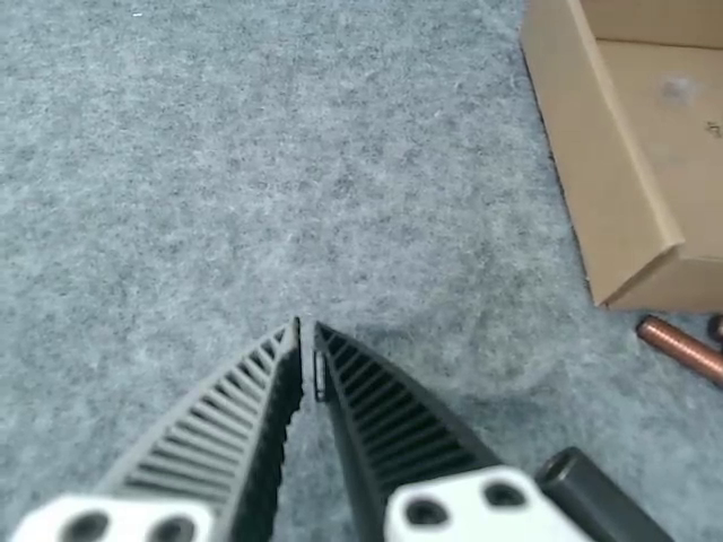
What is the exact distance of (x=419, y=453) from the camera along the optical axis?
3.33 inches

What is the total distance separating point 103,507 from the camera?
0.231ft

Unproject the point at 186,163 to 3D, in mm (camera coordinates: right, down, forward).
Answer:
(-73, -47, 214)

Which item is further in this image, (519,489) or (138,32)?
(138,32)

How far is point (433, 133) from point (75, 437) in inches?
7.07

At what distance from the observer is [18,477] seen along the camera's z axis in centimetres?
14.7

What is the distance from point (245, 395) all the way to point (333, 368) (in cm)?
2.0

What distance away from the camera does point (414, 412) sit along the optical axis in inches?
3.70

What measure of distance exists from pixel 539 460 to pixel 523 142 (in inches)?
5.42

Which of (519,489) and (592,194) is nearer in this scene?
(519,489)

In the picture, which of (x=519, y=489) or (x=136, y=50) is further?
(x=136, y=50)

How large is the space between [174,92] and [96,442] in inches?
6.26

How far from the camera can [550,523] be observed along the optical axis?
69 mm

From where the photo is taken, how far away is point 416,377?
16.8 centimetres

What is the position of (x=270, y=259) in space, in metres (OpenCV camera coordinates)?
(-0.033, -0.006, 0.190)

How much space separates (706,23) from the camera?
10.37 inches

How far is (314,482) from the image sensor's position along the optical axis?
0.15 meters

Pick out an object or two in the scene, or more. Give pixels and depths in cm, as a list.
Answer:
- grey desk (226, 171): 21.3 cm
